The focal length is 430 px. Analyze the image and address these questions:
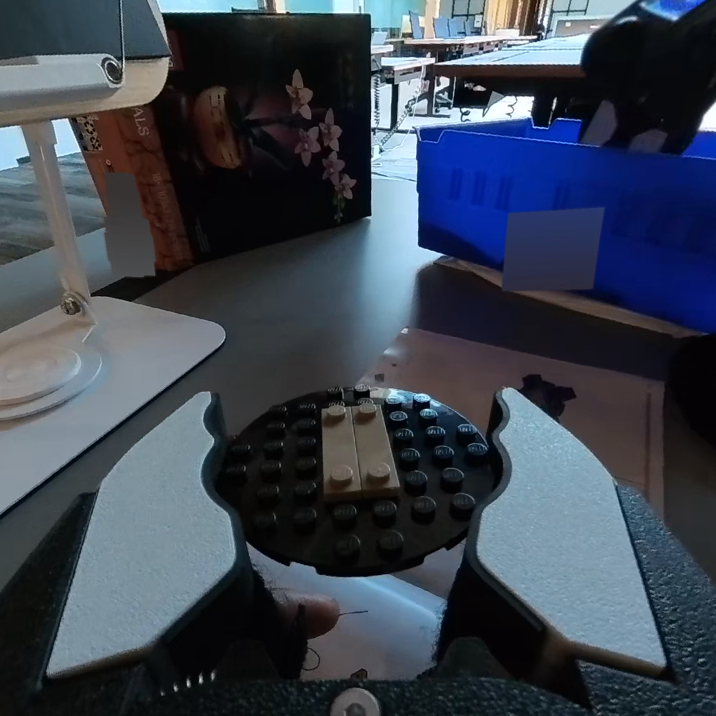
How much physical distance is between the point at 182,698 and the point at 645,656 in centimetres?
6.1

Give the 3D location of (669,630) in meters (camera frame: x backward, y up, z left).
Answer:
(-0.057, -0.039, -0.045)

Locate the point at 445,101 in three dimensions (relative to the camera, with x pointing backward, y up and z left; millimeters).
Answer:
(-5416, 2837, -1005)

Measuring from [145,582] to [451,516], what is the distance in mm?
61

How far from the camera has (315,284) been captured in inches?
16.44

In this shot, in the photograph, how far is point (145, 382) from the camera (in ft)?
0.94

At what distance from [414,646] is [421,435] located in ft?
0.29

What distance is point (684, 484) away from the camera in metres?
0.21

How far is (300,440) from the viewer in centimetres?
11.2

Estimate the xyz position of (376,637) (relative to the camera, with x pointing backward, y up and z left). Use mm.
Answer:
(-147, -105, -7)

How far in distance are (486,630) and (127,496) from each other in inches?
2.84

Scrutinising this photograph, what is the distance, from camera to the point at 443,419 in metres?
0.12

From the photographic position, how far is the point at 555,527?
7.4 cm

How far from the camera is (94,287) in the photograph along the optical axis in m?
0.42

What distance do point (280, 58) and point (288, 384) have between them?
0.33 metres

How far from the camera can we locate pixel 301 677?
136 mm

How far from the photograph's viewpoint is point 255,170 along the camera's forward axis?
18.38 inches
